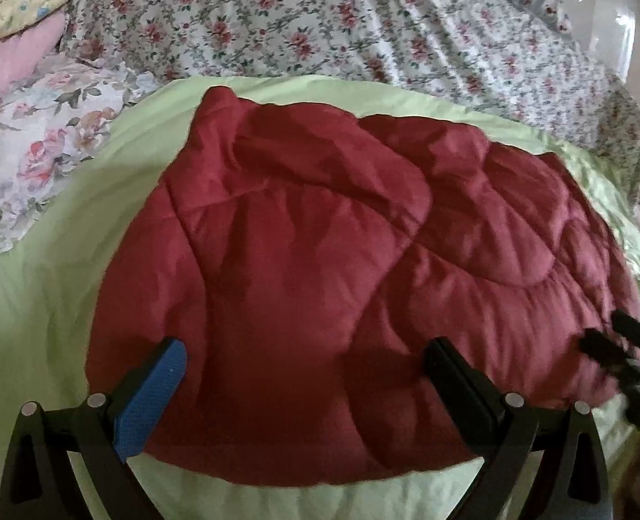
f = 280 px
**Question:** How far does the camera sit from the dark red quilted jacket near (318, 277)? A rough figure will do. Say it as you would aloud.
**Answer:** one hundred thirty-three millimetres

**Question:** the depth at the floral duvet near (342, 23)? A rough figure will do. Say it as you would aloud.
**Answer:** three hundred sixty-four millimetres

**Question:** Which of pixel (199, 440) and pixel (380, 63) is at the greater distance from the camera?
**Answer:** pixel (380, 63)

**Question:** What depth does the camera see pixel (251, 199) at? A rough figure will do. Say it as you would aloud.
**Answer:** one hundred sixty-one millimetres

